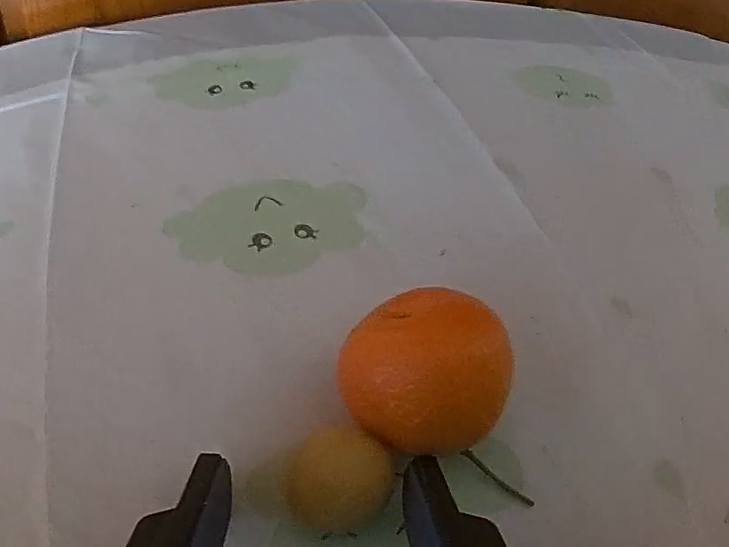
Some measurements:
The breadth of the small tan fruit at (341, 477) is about 2.2 centimeters.
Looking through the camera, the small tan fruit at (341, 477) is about 10.7 centimeters away.
